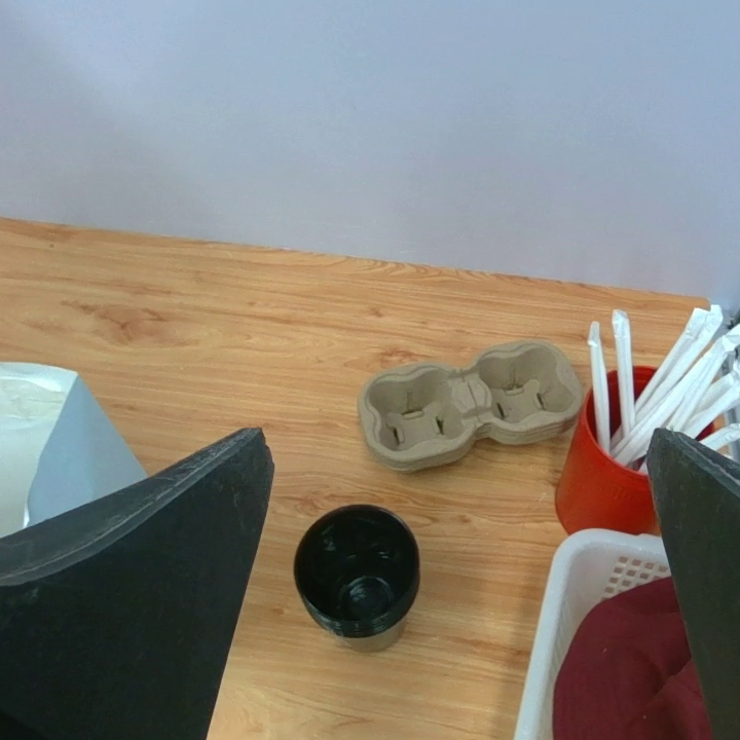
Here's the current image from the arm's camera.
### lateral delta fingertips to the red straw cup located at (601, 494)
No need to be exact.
Right by 4 inches

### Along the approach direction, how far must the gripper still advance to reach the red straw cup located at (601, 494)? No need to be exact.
7 inches

